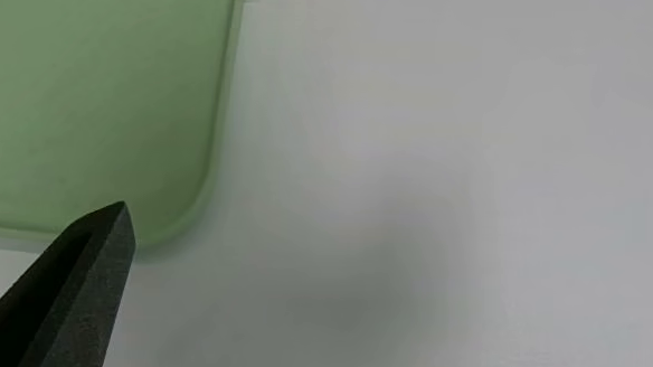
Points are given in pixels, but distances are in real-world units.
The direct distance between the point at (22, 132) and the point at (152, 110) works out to 5.2 cm.
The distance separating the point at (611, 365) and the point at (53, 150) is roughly 22.7 cm.
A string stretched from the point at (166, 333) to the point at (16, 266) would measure 6.4 cm.
